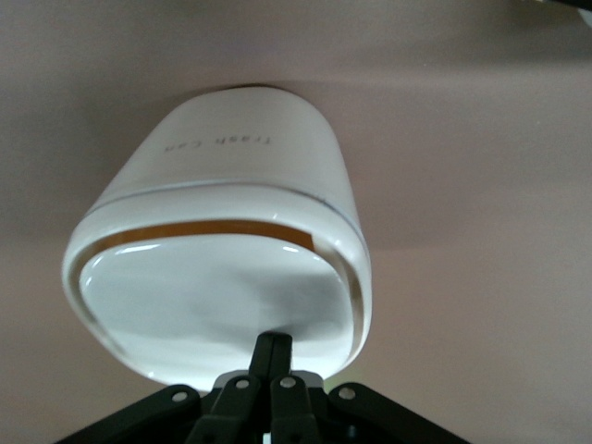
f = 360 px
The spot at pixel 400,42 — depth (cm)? 21.5
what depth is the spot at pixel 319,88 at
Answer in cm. 23.2
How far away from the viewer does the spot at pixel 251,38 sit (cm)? 21.3
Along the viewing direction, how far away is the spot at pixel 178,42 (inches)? 8.4
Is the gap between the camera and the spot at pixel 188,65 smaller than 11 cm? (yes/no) no
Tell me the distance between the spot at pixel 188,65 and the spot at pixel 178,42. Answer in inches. 0.5
